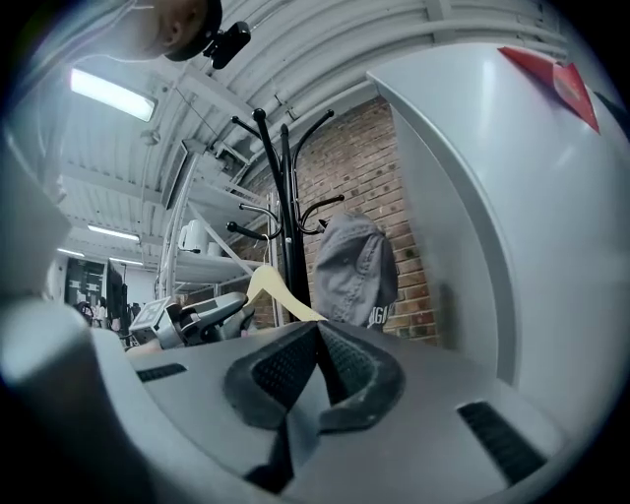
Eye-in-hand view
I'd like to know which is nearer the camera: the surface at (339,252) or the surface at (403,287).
That would be the surface at (339,252).

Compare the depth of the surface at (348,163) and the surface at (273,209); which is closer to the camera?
The closer one is the surface at (348,163).

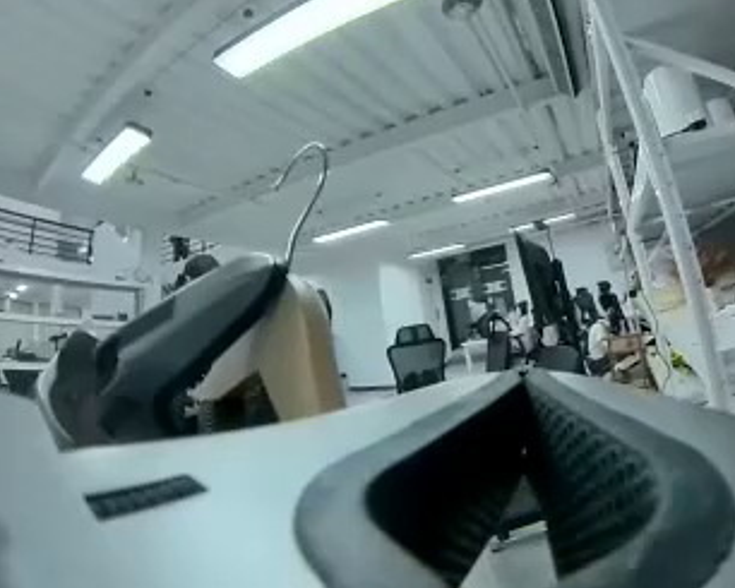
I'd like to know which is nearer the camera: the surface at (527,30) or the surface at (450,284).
That would be the surface at (527,30).

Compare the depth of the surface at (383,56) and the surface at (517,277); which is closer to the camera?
The closer one is the surface at (383,56).

